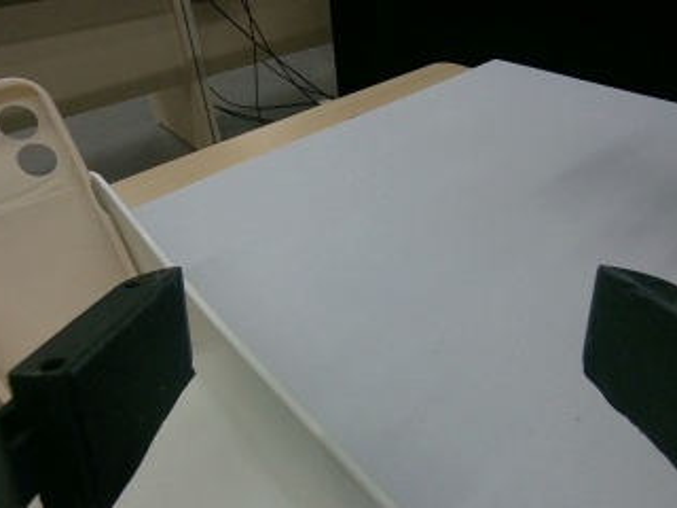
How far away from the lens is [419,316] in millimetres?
291

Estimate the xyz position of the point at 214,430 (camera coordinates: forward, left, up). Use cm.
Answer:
(23.5, 6.3, -9.0)

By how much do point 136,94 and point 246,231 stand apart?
58.01 inches

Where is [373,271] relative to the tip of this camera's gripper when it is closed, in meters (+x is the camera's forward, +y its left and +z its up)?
(0.212, -0.012, -0.005)

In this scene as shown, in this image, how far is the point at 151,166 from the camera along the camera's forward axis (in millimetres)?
1874

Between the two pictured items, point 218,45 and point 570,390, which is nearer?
point 570,390

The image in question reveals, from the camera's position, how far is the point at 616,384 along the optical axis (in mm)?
87

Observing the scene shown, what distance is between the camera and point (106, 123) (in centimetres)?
221.5

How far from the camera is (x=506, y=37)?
3.857 feet

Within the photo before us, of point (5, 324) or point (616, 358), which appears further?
point (5, 324)

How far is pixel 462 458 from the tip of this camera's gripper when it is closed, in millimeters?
147

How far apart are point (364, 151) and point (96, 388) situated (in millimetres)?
423

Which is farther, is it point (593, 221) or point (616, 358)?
point (593, 221)

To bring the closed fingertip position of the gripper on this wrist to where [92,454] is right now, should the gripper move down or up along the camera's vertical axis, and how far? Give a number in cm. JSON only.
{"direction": "down", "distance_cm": 2.0}

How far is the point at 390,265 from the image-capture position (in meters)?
0.33

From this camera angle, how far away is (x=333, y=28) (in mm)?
1416

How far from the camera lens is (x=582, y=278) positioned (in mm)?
311

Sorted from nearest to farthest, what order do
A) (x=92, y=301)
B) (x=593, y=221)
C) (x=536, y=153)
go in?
1. (x=92, y=301)
2. (x=593, y=221)
3. (x=536, y=153)

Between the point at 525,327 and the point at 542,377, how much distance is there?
0.04 metres

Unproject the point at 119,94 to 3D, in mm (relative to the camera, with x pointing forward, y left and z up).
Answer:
(1561, 737, 539)

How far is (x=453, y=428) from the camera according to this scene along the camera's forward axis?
0.23 meters

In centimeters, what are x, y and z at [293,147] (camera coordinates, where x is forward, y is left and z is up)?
(47.7, 4.7, 11.1)

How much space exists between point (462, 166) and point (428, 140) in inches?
2.29

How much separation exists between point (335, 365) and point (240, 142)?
35.4 cm

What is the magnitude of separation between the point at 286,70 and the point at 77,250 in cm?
188.2

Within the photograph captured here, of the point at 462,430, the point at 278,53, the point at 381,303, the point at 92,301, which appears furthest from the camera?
the point at 278,53

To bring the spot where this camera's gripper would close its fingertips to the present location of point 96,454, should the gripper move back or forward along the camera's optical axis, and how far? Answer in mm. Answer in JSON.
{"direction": "back", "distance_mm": 48}
